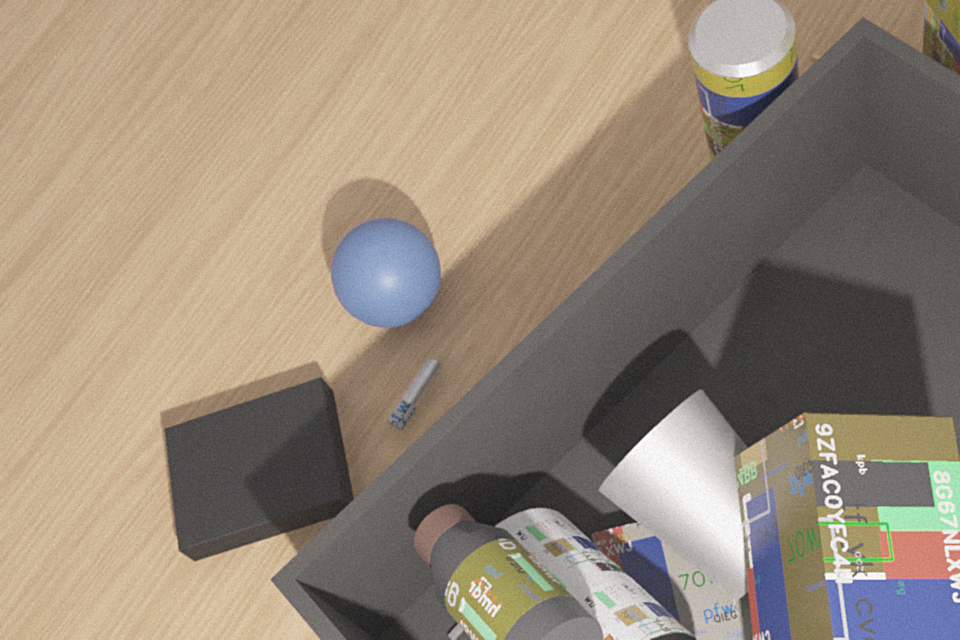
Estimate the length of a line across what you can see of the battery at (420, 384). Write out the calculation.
True span ≈ 4.6 cm
Endpoints: (394, 426), (436, 360)
Apparent span = √((436 − 394)² + (426 − 360)²) = 78 px
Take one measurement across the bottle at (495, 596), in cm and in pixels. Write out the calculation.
True span ≈ 4.4 cm
Endpoints: (463, 629), (534, 558)
Apparent span = √((534 − 463)² + (629 − 558)²) = 100 px
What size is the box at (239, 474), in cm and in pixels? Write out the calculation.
True span ≈ 10.2 cm
Endpoints: (172, 496), (342, 442)
Apparent span = √((342 − 172)² + (496 − 442)²) = 178 px
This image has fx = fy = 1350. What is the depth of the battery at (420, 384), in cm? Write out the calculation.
Distance from the camera = focal length × true span ÷ apparent span = 1350 × 4.6 ÷ 78 = 79.6 cm
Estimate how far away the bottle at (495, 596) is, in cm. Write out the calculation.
Distance from the camera = focal length × true span ÷ apparent span = 1350 × 4.4 ÷ 100 = 59.4 cm
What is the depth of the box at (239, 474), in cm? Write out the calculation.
Distance from the camera = focal length × true span ÷ apparent span = 1350 × 10.2 ÷ 178 = 77.4 cm
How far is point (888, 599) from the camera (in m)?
0.540
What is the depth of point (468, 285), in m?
0.807
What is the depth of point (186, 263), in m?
0.868
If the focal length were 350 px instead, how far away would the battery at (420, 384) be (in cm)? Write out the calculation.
Distance from the camera = focal length × true span ÷ apparent span = 350 × 4.6 ÷ 78 = 20.6 cm
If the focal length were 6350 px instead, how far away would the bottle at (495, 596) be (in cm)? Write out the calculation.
Distance from the camera = focal length × true span ÷ apparent span = 6350 × 4.4 ÷ 100 = 279.4 cm
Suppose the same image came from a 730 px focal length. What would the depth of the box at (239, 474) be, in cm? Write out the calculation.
Distance from the camera = focal length × true span ÷ apparent span = 730 × 10.2 ÷ 178 = 41.8 cm
